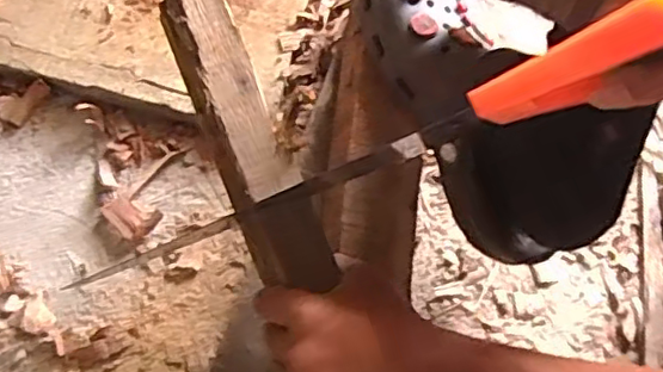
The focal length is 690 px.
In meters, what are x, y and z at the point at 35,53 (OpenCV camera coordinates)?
(-0.282, -0.126, 0.620)

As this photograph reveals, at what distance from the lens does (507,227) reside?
1.744 feet

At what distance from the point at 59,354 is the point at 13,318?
5.0 centimetres

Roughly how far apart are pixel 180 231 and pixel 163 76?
0.148m

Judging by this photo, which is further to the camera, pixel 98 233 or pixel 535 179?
pixel 98 233

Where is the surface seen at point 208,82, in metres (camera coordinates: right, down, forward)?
(-0.083, -0.070, 0.456)

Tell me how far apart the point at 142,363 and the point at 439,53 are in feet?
1.111

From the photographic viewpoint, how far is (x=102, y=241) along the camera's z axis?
23.33 inches

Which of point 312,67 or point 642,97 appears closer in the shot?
point 642,97

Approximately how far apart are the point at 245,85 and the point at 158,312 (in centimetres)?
22.7

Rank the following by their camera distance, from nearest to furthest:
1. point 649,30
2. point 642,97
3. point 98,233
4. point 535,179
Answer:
point 649,30
point 642,97
point 535,179
point 98,233

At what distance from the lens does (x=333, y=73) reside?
0.607 meters

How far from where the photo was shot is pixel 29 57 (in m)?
0.619

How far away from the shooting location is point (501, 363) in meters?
0.377

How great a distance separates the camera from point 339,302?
42.1cm

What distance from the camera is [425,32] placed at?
1.729ft

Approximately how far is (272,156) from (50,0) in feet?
1.132

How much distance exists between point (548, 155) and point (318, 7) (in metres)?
0.287

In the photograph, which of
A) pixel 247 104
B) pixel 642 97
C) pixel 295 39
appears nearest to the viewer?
pixel 642 97

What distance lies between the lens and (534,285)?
0.630 meters

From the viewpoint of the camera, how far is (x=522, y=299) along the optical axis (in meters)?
0.624

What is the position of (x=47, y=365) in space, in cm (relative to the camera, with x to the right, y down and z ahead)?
(-23.1, 14.6, 54.7)

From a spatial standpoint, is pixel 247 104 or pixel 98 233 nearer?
pixel 247 104
